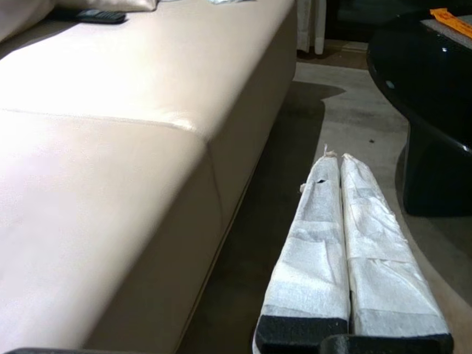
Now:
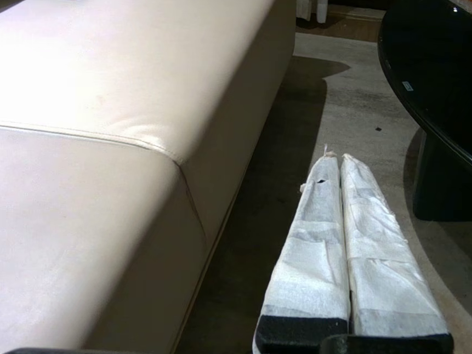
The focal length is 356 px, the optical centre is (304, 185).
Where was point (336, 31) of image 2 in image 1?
[332, 61]
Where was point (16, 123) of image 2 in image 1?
[77, 109]
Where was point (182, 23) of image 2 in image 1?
[205, 41]
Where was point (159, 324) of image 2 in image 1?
[187, 272]
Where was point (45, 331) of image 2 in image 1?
[116, 237]
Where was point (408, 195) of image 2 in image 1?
[399, 194]
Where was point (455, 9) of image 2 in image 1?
[430, 31]
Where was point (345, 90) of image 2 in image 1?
[341, 109]
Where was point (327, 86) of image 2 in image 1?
[325, 106]
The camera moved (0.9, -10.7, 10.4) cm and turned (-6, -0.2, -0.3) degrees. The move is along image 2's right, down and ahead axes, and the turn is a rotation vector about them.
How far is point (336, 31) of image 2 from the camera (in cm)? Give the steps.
Match in image 1: (332, 61)
Lens distortion: small
Without the rotation = (332, 61) rotated by (6, 0.2, 0.3) degrees = (335, 18)
Shift in y = 18 − 31 = -13 px
Pixels from centre = 18 − 185 = -167 px
Depth = (focal length × move down − pixels from centre × move ahead) ÷ shift = (356 × (-10.7) − (-167) × 10.4) ÷ (-13) = (-3809.2 − (-1736.8)) ÷ (-13) = -2072.4 ÷ (-13) = 159.4 cm
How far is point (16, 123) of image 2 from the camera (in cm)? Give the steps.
Match in image 1: (77, 109)
Lens distortion: small
Without the rotation = (77, 109) rotated by (6, 0.2, 0.3) degrees = (73, 68)
Shift in x = 73 − 16 = 57 px
Pixels from centre = 73 − 304 = -231 px
Depth = (focal length × move right − pixels from centre × move ahead) ÷ shift = (356 × 0.9 − (-231) × 10.4) ÷ 57 = (320.4 − (-2402.4)) ÷ 57 = 2722.8 ÷ 57 = 47.8 cm
